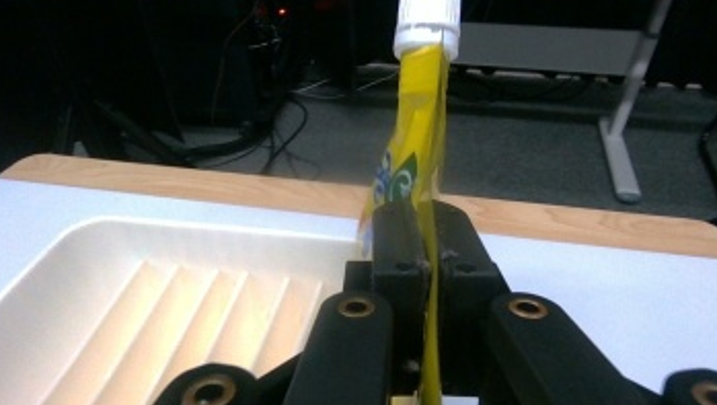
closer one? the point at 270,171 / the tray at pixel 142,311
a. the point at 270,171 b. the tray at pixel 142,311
b
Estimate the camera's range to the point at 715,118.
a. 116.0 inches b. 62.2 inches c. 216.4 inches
b
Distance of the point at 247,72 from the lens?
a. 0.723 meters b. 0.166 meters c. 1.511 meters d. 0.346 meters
c
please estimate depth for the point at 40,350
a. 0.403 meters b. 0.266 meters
b
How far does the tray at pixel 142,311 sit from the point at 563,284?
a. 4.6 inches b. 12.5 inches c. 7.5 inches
b
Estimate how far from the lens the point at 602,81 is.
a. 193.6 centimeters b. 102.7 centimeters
a
